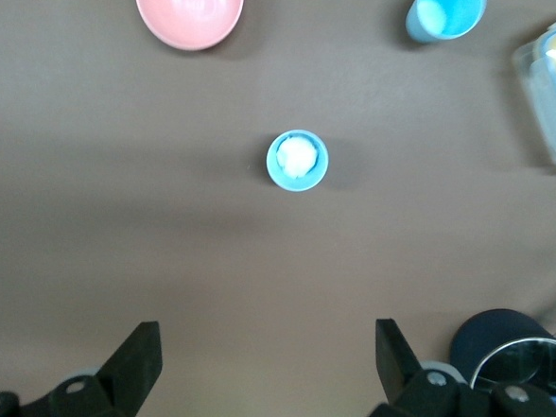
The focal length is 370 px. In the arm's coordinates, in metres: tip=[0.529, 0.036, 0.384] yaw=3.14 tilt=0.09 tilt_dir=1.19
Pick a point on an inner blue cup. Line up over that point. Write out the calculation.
Inner blue cup: pixel (294, 184)
Where the gripper would land: (291, 182)
Gap right in the picture ≈ 0.004 m
Gap up in the picture ≈ -0.004 m
Picture right, in the arm's axes = (cos(yaw), sin(yaw)) = (cos(3.14), sin(3.14)) = (-1.000, 0.002)
Picture up, in the arm's axes = (-sin(yaw), cos(yaw)) = (-0.002, -1.000)
Move = gap right × picture right + gap up × picture up = 0.004 × (-1.000, 0.002) + (-0.004) × (-0.002, -1.000) = (-0.004, 0.004) m
Target = tip + move = (0.529, 0.036) + (-0.004, 0.004) = (0.525, 0.040) m
Length of the move = √((-0.004)² + 0.004²) = 0.006 m
Already lined up (within 0.02 m)? 0.006 < 0.02, so yes
